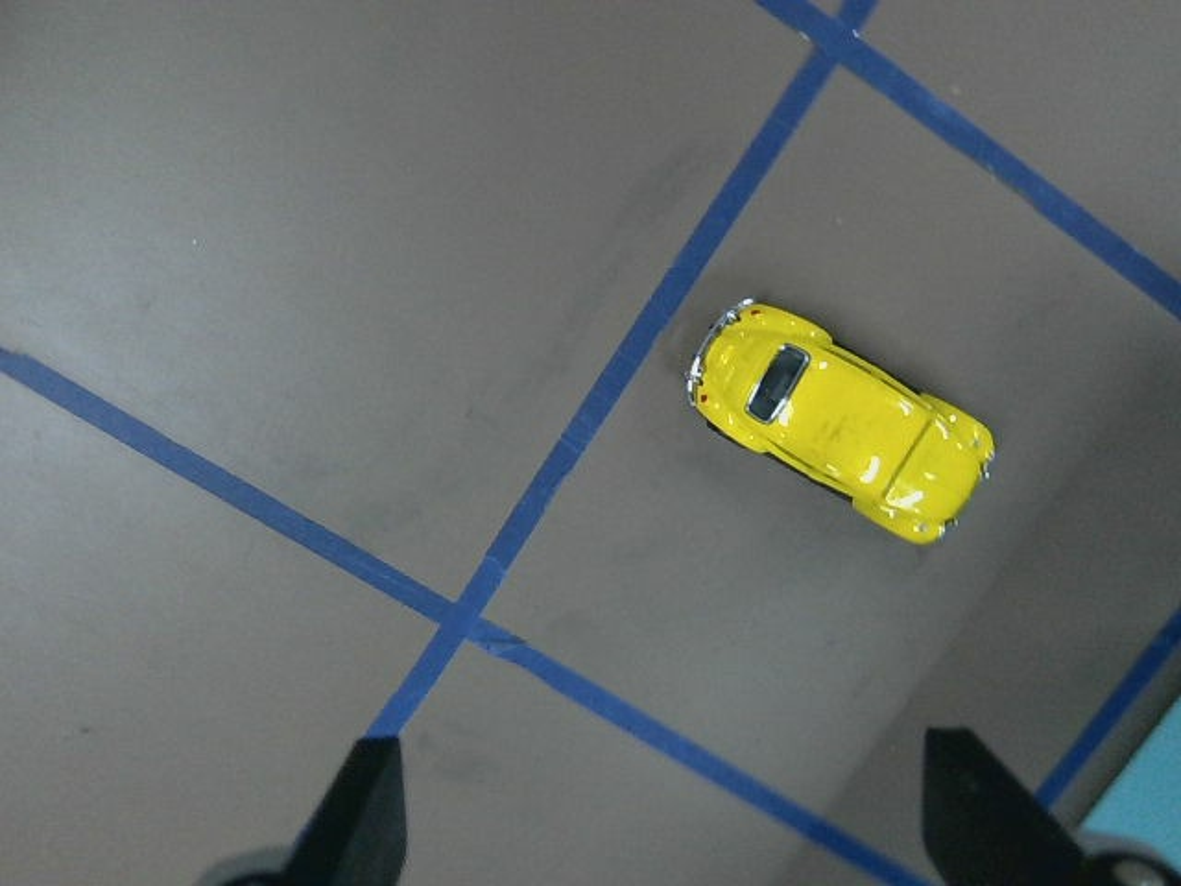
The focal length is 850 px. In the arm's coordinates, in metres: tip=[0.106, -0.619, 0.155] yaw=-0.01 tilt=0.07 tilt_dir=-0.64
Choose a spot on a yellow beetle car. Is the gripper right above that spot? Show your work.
Yellow beetle car: pixel (772, 383)
Going straight down, the gripper lands at: (603, 543)
Offset right in the image ≈ 0.055 m
Offset up in the image ≈ 0.060 m
Image right, in the arm's axes = (cos(yaw), sin(yaw)) = (cos(-0.01), sin(-0.01)) = (1.000, -0.010)
Image up, in the arm's axes = (-sin(yaw), cos(yaw)) = (0.010, 1.000)
Move = offset right · image right + offset up · image up = 0.055 · (1.000, -0.010) + 0.060 · (0.010, 1.000) = (0.056, 0.059) m
Target = tip + move = (0.106, -0.619) + (0.056, 0.059) = (0.162, -0.560) m
Length of the move = √(0.056² + 0.059²) = 0.081 m
Lined up (within 0.02 m)? 0.081 ≥ 0.02, so no
